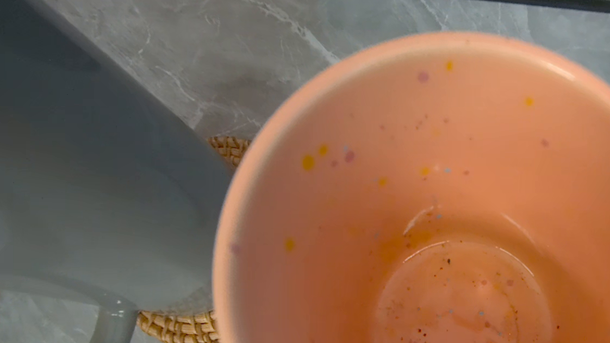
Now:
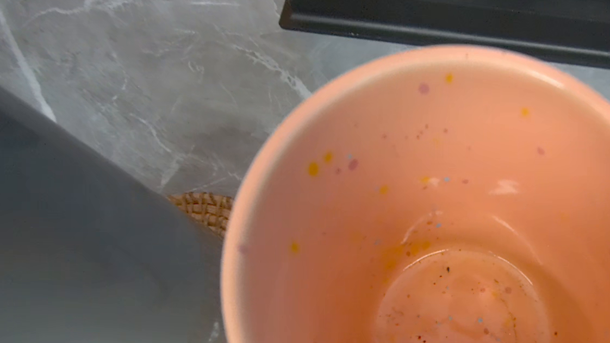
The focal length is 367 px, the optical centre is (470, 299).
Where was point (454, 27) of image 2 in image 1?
out of view
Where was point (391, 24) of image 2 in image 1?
out of view
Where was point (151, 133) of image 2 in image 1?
[176, 84]
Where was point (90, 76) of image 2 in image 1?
[117, 32]
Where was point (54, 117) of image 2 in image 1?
hidden
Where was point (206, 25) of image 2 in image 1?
out of view
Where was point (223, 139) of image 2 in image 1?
[241, 88]
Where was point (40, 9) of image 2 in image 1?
out of view
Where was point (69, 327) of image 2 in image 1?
[135, 231]
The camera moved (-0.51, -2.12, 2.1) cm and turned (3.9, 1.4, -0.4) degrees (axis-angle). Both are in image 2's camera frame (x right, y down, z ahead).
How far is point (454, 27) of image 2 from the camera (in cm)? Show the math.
Same point in image 1: out of view, so can't triangulate
Estimated depth ≈ 20.1 cm
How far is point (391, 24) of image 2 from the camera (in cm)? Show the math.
Same point in image 1: out of view, so can't triangulate
Estimated depth ≈ 20.4 cm
